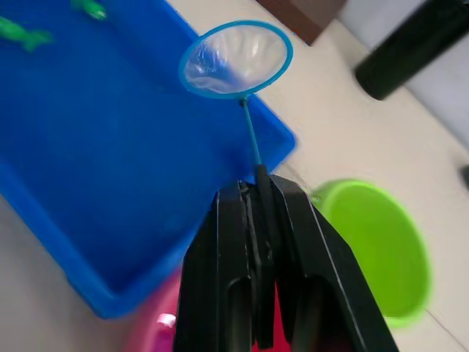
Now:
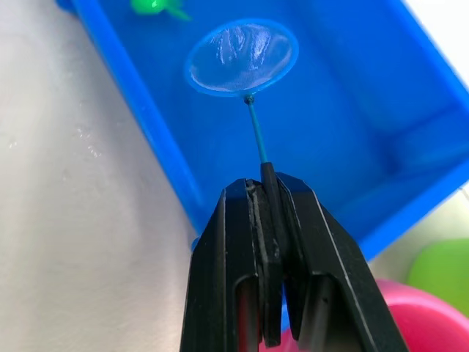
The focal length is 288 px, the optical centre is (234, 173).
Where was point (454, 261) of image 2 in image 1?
hidden
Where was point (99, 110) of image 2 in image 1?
out of view
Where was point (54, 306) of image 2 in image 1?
out of view
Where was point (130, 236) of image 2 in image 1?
[24, 280]
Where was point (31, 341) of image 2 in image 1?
out of view
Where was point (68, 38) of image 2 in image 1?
out of view
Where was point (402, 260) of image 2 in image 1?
hidden
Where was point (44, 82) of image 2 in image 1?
out of view
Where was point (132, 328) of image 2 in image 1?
out of view
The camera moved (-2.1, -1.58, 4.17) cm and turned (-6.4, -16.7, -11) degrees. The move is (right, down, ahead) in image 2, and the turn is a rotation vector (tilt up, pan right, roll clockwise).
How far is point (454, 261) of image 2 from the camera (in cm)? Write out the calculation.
Same point in image 1: hidden, so can't triangulate
Depth by eye ≈ 20.0 cm
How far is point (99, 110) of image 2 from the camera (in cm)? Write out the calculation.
Same point in image 1: out of view, so can't triangulate
Depth by eye ≈ 21.1 cm
